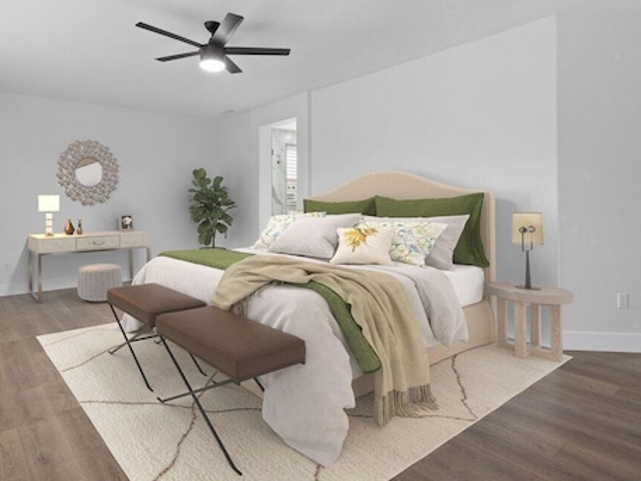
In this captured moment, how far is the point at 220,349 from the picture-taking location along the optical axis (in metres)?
1.92

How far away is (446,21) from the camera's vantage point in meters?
3.48

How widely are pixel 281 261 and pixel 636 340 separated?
2722 millimetres

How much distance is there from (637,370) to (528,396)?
0.98 m

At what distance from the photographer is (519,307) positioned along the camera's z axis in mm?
3346

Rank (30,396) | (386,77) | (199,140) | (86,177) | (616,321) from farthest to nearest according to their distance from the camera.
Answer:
(199,140)
(86,177)
(386,77)
(616,321)
(30,396)

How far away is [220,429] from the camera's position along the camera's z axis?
2.24 m

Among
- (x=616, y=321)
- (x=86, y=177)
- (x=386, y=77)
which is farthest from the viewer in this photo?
(x=86, y=177)

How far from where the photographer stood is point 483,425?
2390 mm

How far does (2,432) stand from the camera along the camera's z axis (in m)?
2.10

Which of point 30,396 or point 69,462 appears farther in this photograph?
point 30,396

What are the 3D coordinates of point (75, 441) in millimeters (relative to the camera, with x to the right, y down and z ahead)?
(-1162, 947, 2071)

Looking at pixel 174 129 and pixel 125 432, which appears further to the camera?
pixel 174 129

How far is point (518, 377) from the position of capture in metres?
3.02

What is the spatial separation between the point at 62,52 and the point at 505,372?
14.4 feet

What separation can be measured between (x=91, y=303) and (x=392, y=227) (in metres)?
3.43

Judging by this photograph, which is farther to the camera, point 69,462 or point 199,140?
point 199,140

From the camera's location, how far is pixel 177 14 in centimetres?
312

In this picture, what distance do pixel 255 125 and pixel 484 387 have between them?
4703mm

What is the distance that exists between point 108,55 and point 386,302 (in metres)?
3.39

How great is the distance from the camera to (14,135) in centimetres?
517

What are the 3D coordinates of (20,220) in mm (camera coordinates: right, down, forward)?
(-3763, -243, 5311)

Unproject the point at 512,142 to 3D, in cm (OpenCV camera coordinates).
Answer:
(154, -80, 377)
